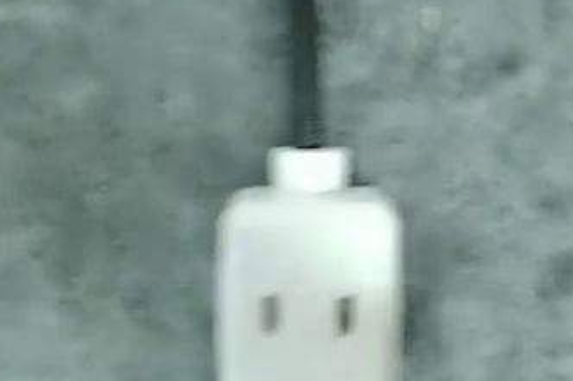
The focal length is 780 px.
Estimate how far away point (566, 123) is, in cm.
13.5
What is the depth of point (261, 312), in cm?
14.4
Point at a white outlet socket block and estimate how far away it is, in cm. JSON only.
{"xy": [308, 335], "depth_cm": 14.4}
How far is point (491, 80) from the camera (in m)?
0.13
